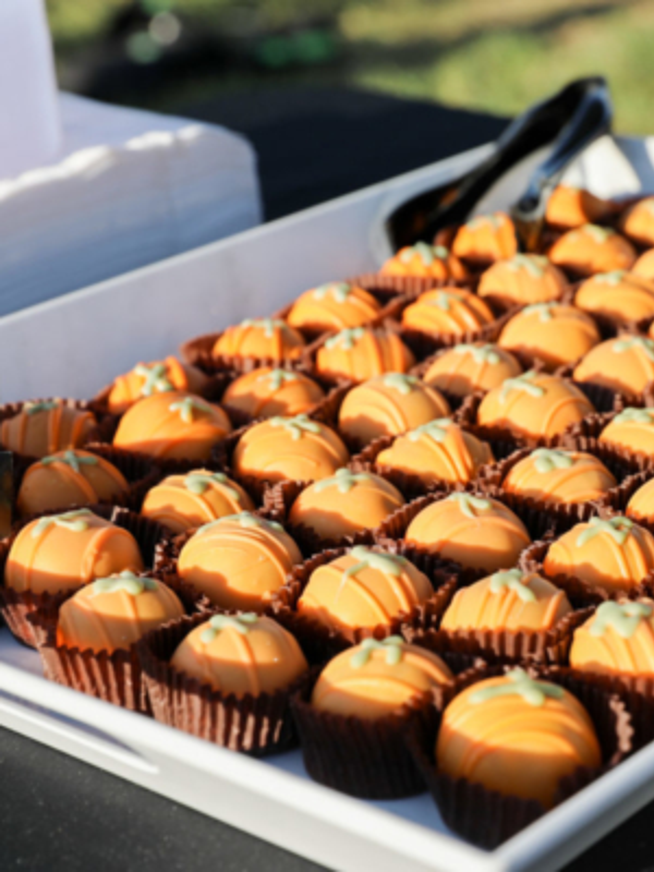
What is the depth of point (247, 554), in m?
0.48
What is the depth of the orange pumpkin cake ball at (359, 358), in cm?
61.0
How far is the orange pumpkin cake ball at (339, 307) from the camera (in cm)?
65.0
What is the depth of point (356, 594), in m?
0.46
